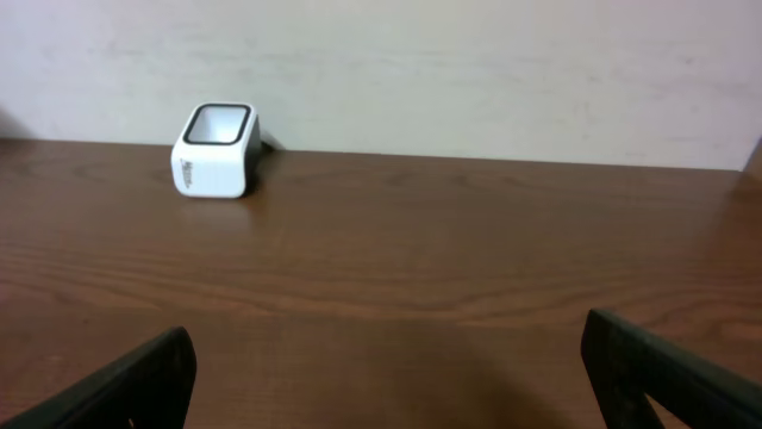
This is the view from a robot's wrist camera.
What's the lateral misalignment of the scanner @ (217, 150) relative to the jaws? Reply in plain English. 7.5 in left to line up with the scanner @ (217, 150).
what's the forward distance to the scanner @ (217, 150) from the fingertips along the tool axis
Reply in plain English. 14.6 in forward.
